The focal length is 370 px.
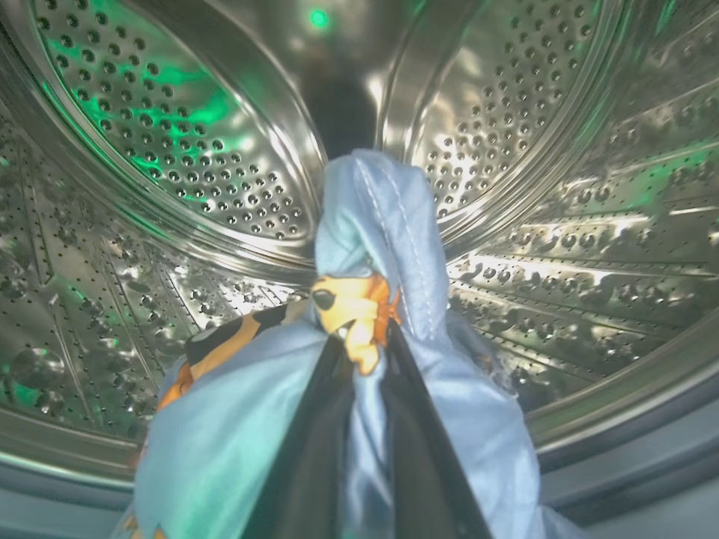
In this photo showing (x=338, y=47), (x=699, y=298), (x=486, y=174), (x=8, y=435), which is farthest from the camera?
(x=486, y=174)

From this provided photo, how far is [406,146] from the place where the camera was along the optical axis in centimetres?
34.6

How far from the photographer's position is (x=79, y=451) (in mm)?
138

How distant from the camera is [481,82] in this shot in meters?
0.330

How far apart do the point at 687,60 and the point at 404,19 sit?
0.213m

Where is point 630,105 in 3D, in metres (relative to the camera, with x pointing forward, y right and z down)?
(0.301, 0.230, -0.140)

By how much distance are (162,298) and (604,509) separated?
13.41 inches

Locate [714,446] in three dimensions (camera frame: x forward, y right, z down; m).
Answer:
(0.110, 0.120, 0.060)

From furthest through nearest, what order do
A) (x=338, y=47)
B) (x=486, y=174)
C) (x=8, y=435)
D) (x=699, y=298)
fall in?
(x=486, y=174)
(x=338, y=47)
(x=699, y=298)
(x=8, y=435)

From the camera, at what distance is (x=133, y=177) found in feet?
1.196

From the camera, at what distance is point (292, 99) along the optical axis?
0.324 meters

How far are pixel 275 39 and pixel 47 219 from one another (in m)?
0.225

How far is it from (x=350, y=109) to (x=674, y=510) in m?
0.330

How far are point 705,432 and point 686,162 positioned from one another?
0.757 ft

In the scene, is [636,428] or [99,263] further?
[99,263]

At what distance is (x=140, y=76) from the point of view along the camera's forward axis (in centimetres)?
31.7

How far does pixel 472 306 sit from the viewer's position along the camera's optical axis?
35.8cm

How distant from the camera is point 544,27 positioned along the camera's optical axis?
308 millimetres

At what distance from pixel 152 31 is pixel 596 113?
38.5cm

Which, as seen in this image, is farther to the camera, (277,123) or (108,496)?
(277,123)

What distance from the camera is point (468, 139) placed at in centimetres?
36.0

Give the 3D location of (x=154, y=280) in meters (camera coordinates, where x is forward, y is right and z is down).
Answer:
(0.338, -0.184, 0.010)

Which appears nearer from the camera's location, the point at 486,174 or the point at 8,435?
the point at 8,435
